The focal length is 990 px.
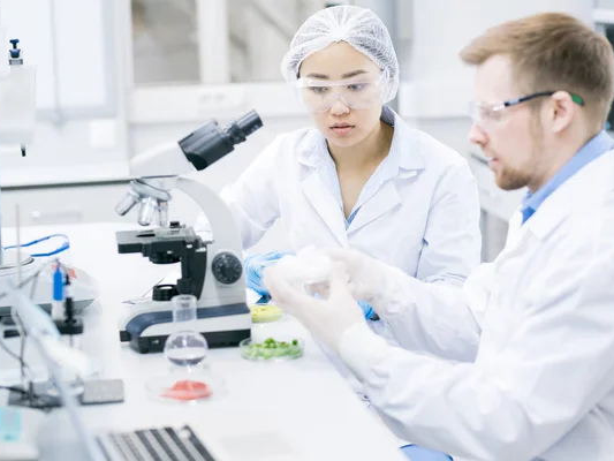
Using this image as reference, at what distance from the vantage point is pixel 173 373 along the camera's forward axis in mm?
1698

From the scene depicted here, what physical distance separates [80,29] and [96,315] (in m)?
2.31

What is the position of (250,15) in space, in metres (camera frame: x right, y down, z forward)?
(-0.27, -1.04, 4.79)

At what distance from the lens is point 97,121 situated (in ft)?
14.1

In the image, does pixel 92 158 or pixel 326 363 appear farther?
pixel 92 158

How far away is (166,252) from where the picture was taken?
1886 mm

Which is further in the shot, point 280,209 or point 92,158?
point 92,158

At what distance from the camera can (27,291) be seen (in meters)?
1.91

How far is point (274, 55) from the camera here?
477 centimetres

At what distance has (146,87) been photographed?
4.45 m

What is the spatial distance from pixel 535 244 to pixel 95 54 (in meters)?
2.94

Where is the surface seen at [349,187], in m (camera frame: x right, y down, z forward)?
(0.11, -0.11, 2.45)

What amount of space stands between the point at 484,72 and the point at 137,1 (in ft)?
10.9

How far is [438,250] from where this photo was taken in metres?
2.30

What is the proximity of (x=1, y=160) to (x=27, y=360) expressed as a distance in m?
2.71

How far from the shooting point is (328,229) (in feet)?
7.92

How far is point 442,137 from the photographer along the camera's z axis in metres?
4.34

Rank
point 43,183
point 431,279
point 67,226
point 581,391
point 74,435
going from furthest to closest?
point 43,183
point 67,226
point 431,279
point 581,391
point 74,435

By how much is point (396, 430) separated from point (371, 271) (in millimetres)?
377

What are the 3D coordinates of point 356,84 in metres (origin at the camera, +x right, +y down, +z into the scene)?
(0.12, -0.34, 2.32)

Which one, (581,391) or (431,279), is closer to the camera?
(581,391)

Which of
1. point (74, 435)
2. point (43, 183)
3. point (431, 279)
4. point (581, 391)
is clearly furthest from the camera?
point (43, 183)

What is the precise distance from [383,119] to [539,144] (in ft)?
3.10
